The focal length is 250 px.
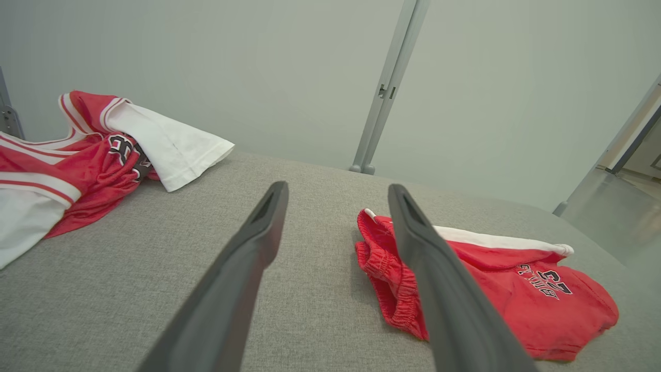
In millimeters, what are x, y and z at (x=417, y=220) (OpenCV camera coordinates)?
(30, 15, 85)

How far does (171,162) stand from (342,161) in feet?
1.797

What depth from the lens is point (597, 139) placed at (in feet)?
2.911

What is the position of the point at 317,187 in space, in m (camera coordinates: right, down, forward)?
(-0.020, 0.016, 0.383)

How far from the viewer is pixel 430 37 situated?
25.87 inches

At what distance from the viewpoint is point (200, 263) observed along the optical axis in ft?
0.737

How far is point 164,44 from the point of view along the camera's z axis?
0.579 m

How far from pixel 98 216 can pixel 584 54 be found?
3.892 feet

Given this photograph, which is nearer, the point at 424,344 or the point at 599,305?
the point at 424,344

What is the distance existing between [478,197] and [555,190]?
0.758 metres

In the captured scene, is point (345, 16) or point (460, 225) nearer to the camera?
point (460, 225)

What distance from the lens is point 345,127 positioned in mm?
737

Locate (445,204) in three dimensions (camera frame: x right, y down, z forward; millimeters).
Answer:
(207, 48, 448)

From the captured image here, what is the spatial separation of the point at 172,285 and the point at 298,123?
567mm

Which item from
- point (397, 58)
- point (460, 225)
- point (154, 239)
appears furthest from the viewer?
point (397, 58)

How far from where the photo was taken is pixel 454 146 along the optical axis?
32.68 inches

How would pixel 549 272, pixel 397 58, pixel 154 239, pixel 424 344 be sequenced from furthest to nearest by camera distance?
pixel 397 58, pixel 549 272, pixel 154 239, pixel 424 344

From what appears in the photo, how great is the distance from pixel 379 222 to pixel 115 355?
0.231m

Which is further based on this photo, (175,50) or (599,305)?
(175,50)

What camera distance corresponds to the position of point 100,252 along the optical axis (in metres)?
0.209

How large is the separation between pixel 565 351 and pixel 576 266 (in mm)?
226

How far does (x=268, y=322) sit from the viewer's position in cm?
19.7

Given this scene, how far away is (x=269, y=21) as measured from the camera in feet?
1.923
